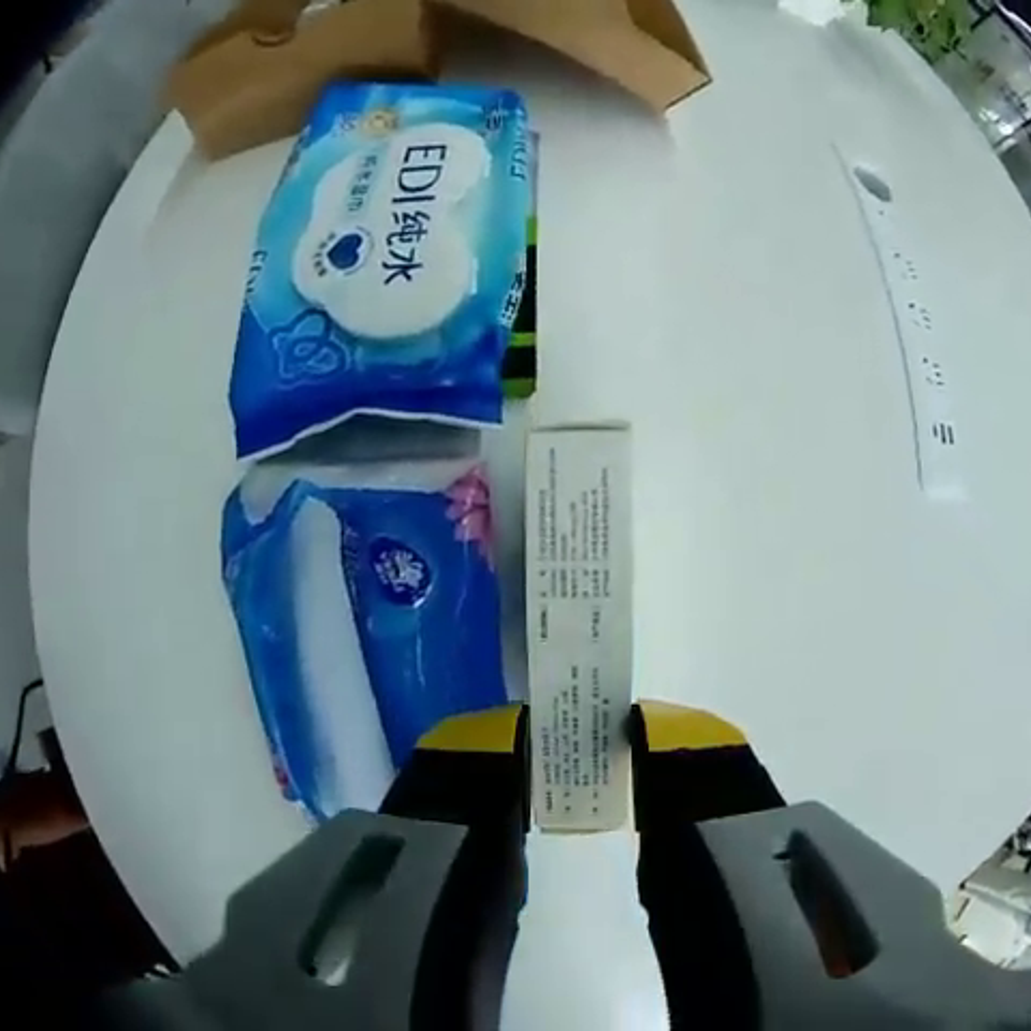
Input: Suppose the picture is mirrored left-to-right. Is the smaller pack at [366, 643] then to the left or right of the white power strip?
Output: right
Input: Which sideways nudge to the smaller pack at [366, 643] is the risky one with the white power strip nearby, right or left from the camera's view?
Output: right
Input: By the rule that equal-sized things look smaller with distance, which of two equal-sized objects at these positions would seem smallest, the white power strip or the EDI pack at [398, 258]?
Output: the white power strip
